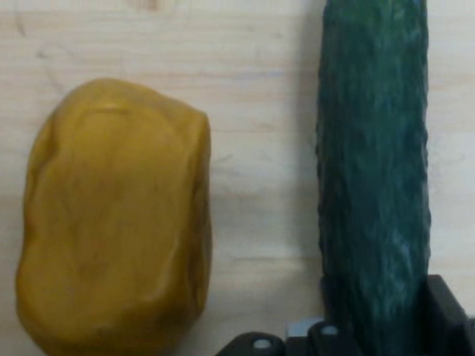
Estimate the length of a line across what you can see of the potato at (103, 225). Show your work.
True span: about 5.9 cm
Endpoints: (24, 217), (211, 236)
Apparent span = sqrt((211 - 24)^2 + (236 - 217)^2) = 188 px
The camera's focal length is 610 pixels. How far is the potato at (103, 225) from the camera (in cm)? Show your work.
Depth = focal length * true span / apparent span = 610 * 5.9 / 188 = 19.1 cm
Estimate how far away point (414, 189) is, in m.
0.186
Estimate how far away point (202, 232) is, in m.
0.199
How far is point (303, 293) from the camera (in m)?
0.226
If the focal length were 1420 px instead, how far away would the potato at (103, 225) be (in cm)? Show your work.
Depth = focal length * true span / apparent span = 1420 * 5.9 / 188 = 44.6 cm
